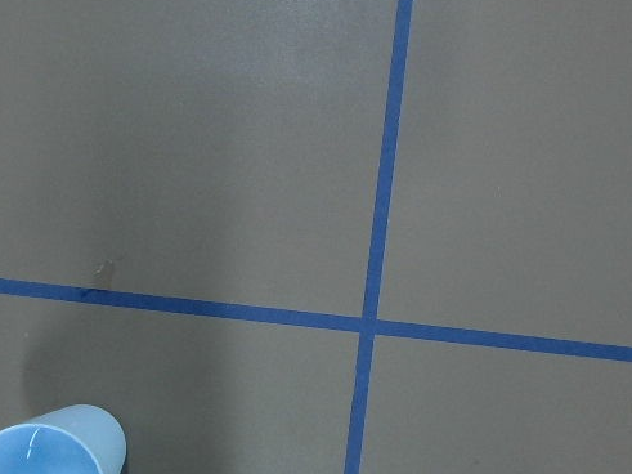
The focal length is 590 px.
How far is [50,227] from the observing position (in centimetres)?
39.0

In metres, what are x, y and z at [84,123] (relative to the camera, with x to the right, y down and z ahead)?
(-0.155, -0.076, 0.394)

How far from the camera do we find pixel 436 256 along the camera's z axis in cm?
40.6

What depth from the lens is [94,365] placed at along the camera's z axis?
39.1 centimetres

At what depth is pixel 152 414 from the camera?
0.392 m

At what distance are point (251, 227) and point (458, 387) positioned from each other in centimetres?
17.7

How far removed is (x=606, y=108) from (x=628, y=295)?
129 mm

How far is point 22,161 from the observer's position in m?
0.390

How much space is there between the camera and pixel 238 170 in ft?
1.310

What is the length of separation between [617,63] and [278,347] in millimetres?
303

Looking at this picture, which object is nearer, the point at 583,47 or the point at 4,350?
the point at 4,350

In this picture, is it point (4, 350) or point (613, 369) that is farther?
point (613, 369)

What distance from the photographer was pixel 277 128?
0.402m

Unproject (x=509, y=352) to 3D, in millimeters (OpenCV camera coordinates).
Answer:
(131, 79, 408)

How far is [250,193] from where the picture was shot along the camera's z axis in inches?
15.72

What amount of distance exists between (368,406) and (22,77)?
320mm

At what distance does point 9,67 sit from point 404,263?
29.6 centimetres

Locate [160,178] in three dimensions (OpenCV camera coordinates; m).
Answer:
(-0.104, -0.039, 0.396)

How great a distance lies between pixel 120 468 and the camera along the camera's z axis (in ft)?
1.221

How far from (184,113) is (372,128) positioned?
127 mm
